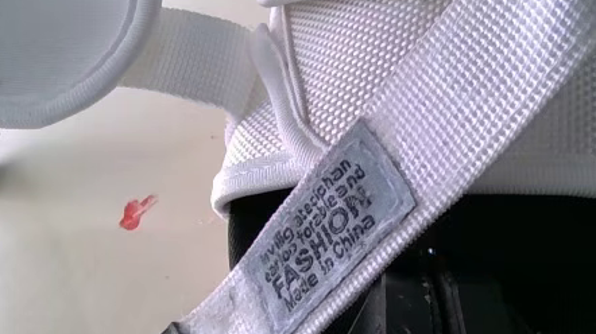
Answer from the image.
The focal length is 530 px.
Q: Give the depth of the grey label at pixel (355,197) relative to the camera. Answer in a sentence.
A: The grey label at pixel (355,197) has a depth from the camera of 8 cm.
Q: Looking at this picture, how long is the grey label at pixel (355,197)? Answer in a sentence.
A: At its longest, the grey label at pixel (355,197) measures roughly 3 cm.
